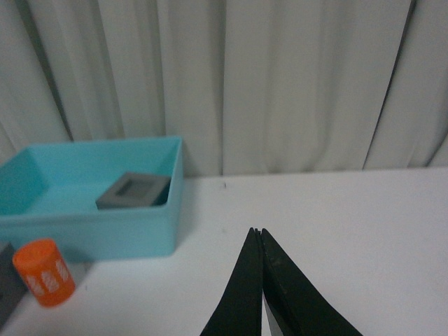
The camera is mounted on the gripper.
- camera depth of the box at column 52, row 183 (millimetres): 595
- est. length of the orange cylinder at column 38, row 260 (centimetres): 9
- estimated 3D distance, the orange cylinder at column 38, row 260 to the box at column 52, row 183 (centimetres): 32
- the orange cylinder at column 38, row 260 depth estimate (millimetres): 326
